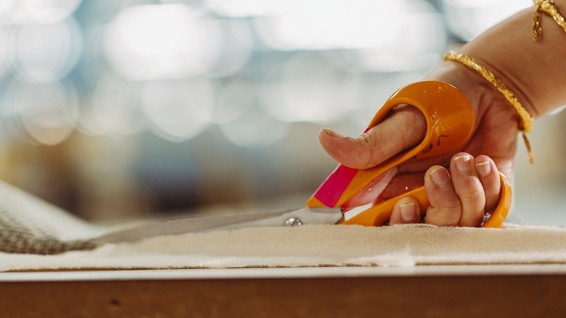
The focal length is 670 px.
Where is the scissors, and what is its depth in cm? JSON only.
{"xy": [347, 179], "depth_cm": 32.7}
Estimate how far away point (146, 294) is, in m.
0.209
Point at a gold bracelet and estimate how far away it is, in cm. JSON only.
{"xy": [502, 90], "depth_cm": 35.9}
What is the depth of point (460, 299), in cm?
20.2
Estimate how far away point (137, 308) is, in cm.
21.0
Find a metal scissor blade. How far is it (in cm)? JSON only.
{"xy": [222, 225], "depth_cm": 32.7}
